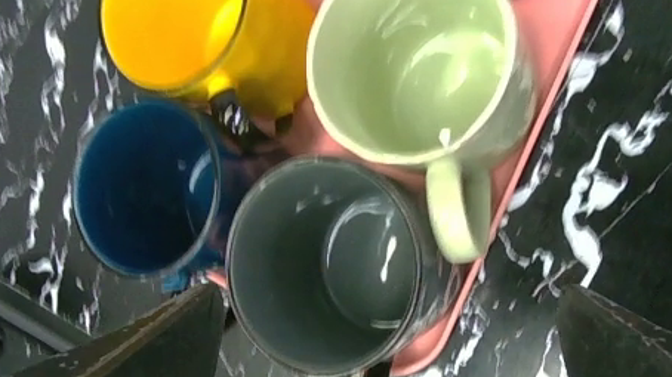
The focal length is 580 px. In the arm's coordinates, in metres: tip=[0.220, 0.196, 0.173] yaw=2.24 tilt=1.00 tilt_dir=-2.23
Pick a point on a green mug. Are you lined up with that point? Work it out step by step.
Green mug: at (421, 73)
Spot straight below the gripper: (507, 281)
Error right in the picture ≈ -0.040 m
Error up in the picture ≈ 0.111 m
Picture right, in the arm's axes = (cos(yaw), sin(yaw)) = (cos(2.24), sin(2.24)) = (-0.620, 0.784)
Picture up, in the arm's axes = (-sin(yaw), cos(yaw)) = (-0.784, -0.620)
Move = error right * picture right + error up * picture up = -0.040 * (-0.620, 0.784) + 0.111 * (-0.784, -0.620) = (-0.062, -0.100) m
New position = tip + move = (0.220, 0.196) + (-0.062, -0.100) = (0.158, 0.096) m
Distance to move = sqrt((-0.062)^2 + (-0.100)^2) = 0.118 m
Lined up (within 0.02 m)? 0.118 >= 0.02, so no
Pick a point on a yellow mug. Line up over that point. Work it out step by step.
Yellow mug: at (203, 21)
Spot straight below the gripper: (507, 281)
Error right in the picture ≈ -0.167 m
Error up in the picture ≈ 0.154 m
Picture right, in the arm's axes = (cos(yaw), sin(yaw)) = (cos(2.24), sin(2.24)) = (-0.620, 0.784)
Picture up, in the arm's axes = (-sin(yaw), cos(yaw)) = (-0.784, -0.620)
Move = error right * picture right + error up * picture up = -0.167 * (-0.620, 0.784) + 0.154 * (-0.784, -0.620) = (-0.017, -0.226) m
New position = tip + move = (0.220, 0.196) + (-0.017, -0.226) = (0.203, -0.030) m
Distance to move = sqrt((-0.017)^2 + (-0.226)^2) = 0.227 m
Already lined up (within 0.02 m)? 0.227 >= 0.02, so no
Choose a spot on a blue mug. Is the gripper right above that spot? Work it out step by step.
Blue mug: at (160, 182)
Spot straight below the gripper: (507, 281)
Error right in the picture ≈ -0.186 m
Error up in the picture ≈ 0.057 m
Picture right, in the arm's axes = (cos(yaw), sin(yaw)) = (cos(2.24), sin(2.24)) = (-0.620, 0.784)
Picture up, in the arm's axes = (-sin(yaw), cos(yaw)) = (-0.784, -0.620)
Move = error right * picture right + error up * picture up = -0.186 * (-0.620, 0.784) + 0.057 * (-0.784, -0.620) = (0.071, -0.181) m
New position = tip + move = (0.220, 0.196) + (0.071, -0.181) = (0.291, 0.015) m
Distance to move = sqrt(0.071^2 + (-0.181)^2) = 0.194 m
Lined up (within 0.02 m)? 0.194 >= 0.02, so no
